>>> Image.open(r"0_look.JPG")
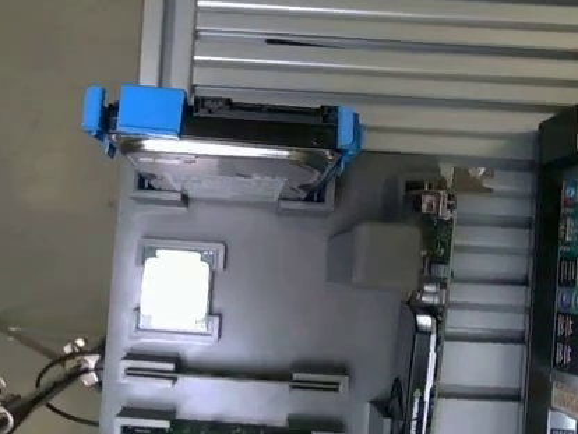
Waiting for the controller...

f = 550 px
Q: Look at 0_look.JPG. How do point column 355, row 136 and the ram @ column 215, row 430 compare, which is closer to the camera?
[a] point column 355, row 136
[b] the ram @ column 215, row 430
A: a
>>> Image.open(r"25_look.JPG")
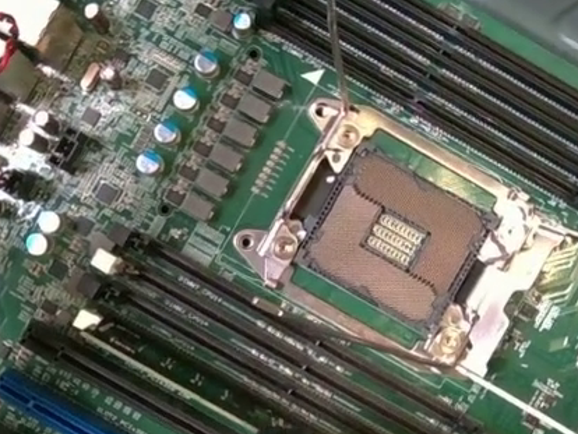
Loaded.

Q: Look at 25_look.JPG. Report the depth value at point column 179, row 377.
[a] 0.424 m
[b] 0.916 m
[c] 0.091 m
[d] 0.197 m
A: d
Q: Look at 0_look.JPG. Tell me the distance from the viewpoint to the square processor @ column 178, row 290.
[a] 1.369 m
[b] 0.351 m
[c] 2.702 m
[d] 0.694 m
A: b
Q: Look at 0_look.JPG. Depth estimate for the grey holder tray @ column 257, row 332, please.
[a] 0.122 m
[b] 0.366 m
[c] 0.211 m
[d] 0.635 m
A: b
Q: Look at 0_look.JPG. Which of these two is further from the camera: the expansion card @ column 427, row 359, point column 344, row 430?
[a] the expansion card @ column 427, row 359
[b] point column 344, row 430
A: b
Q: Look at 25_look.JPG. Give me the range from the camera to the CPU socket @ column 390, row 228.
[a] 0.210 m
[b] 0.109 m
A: a
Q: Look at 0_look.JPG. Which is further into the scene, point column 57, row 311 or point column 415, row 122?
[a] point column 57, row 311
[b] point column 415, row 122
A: a
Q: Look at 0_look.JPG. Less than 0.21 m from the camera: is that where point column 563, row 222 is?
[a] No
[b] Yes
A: a
